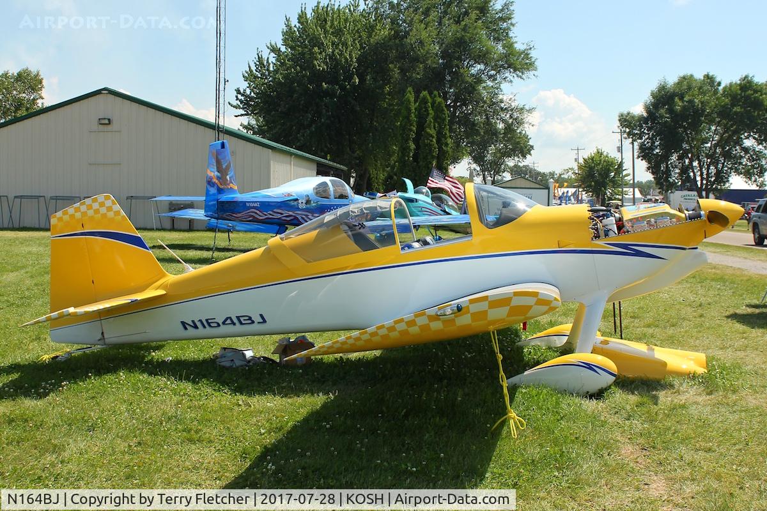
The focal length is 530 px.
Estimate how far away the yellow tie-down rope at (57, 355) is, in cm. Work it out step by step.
Endpoints: (39, 360), (71, 353)
Real size ≈ 35.8 cm
Size in the image = √((71 - 39)² + (360 - 353)²) = 33 px
Distance = focal length × real size / size in the image = 530 × 35.8 / 33 = 575.0 cm
